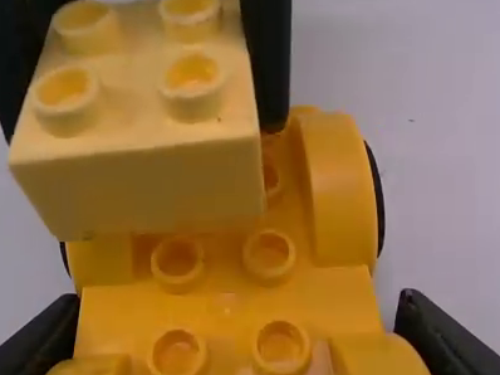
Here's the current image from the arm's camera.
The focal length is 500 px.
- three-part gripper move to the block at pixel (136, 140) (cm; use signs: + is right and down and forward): -1.4, -4.4, -1.2
